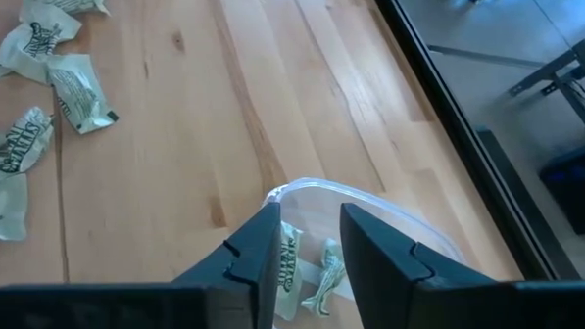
the surface at (578, 35) z-depth: 3.596 m
depth at the surface at (452, 124): 0.355 m
spatial distance the surface at (578, 35) to the surface at (551, 104): 1.562 m
d(the surface at (528, 21), the surface at (92, 244)): 4.657 m
range to the surface at (551, 104): 2.773 m
